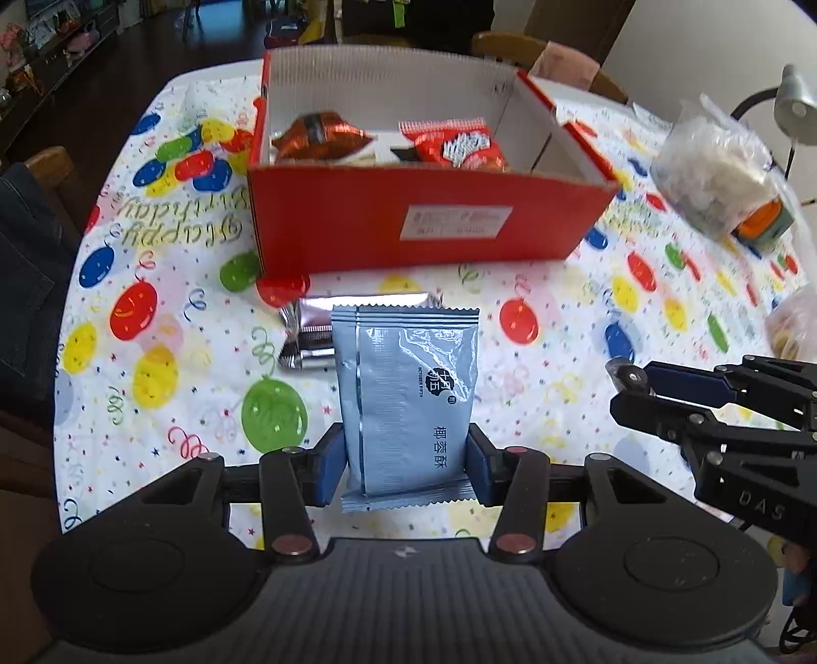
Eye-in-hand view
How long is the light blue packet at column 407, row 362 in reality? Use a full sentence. The overall length of the light blue packet at column 407, row 362 works out to 79 mm.
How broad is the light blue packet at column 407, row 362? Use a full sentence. In reality, the light blue packet at column 407, row 362 is 50 mm wide.
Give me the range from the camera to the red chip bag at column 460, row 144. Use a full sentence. The red chip bag at column 460, row 144 sits 318 mm from the camera.
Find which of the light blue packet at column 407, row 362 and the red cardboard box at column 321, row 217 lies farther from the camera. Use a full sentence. Between the red cardboard box at column 321, row 217 and the light blue packet at column 407, row 362, the one that lies farther from the camera is the red cardboard box.
